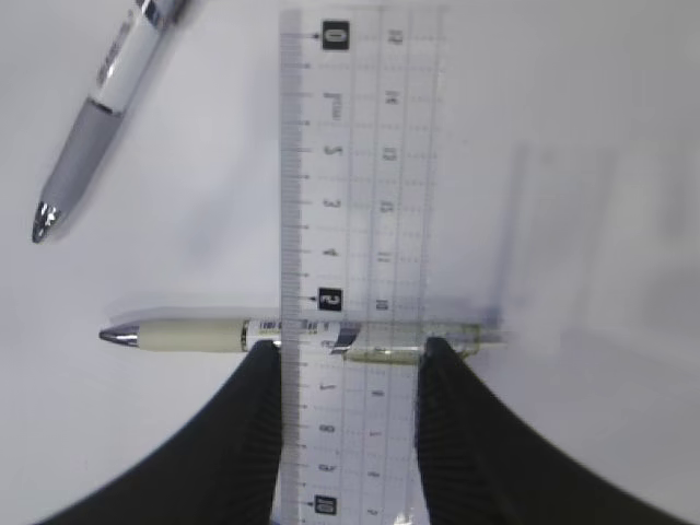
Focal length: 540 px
| camera depth of the surface at <568, 294> | 0.20 m |
| the surface at <74, 98> distance from lens | 0.19 m |
| further back: the surface at <508, 259> or the surface at <319, 151> | the surface at <508, 259> |
| the surface at <15, 415> range from camera | 0.22 m |
